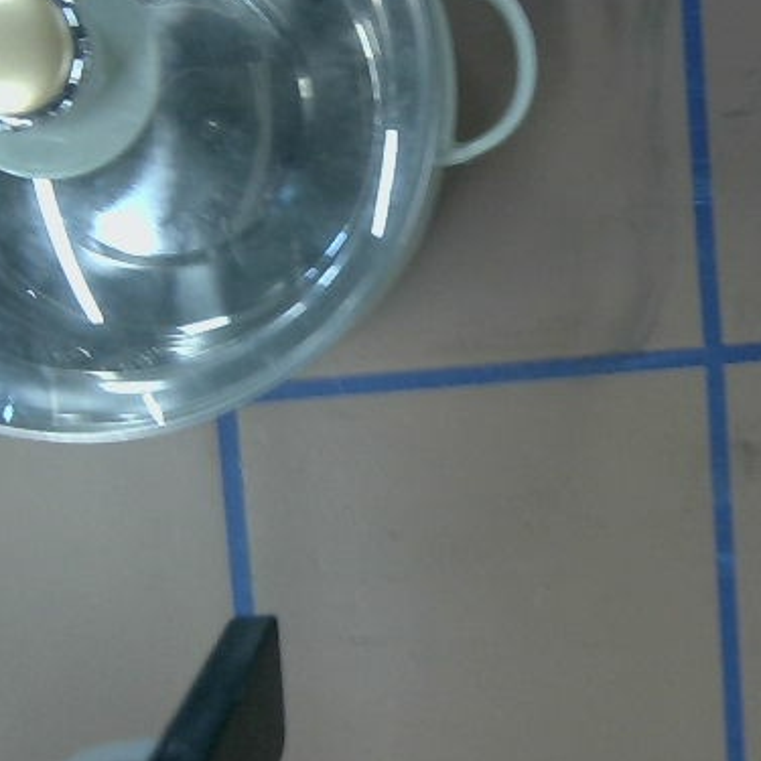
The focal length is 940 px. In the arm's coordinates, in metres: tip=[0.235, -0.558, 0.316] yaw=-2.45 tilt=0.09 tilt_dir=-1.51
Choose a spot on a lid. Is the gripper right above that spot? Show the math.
Lid: pixel (141, 70)
Going straight down, the gripper lands at: (482, 386)
Gap right in the picture ≈ -0.122 m
Gap up in the picture ≈ 0.131 m
Picture right, in the arm's axes = (cos(yaw), sin(yaw)) = (cos(-2.45), sin(-2.45)) = (-0.770, -0.638)
Picture up, in the arm's axes = (-sin(yaw), cos(yaw)) = (0.638, -0.770)
Move = gap right × picture right + gap up × picture up = -0.122 × (-0.770, -0.638) + 0.131 × (0.638, -0.770) = (0.178, -0.023) m
Target = tip + move = (0.235, -0.558) + (0.178, -0.023) = (0.413, -0.581) m
Distance to move = √(0.178² + (-0.023)²) = 0.179 m
Lined up (within 0.02 m)? 0.179 ≥ 0.02, so no
